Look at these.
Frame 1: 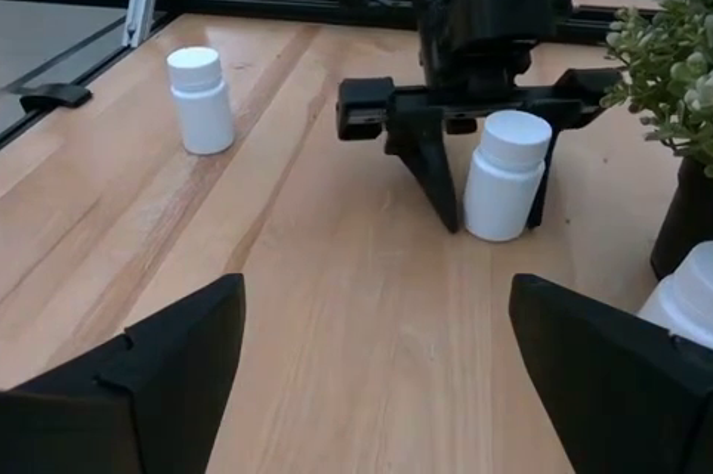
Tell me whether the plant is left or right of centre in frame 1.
Right
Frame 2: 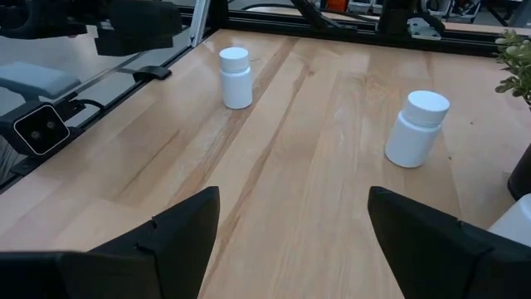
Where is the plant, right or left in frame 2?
Right
